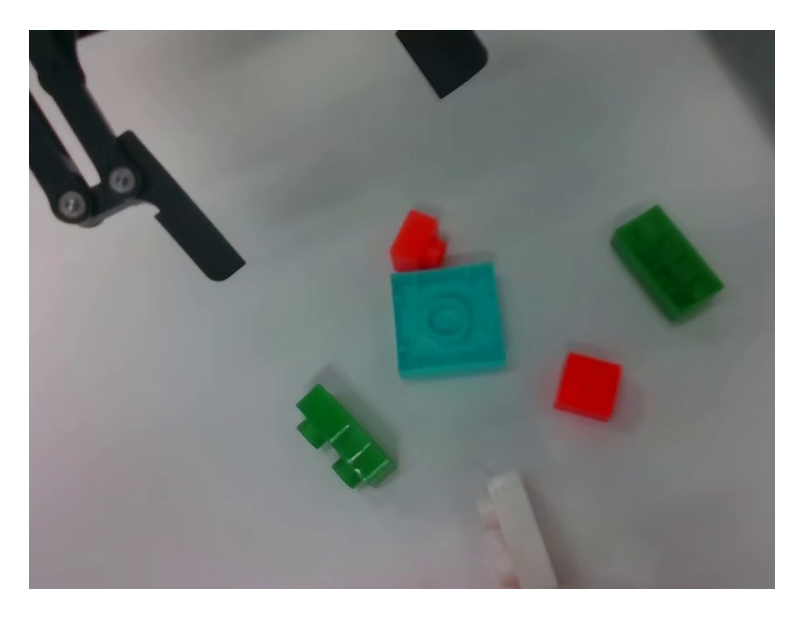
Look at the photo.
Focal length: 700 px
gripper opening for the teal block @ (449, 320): 0.032 m
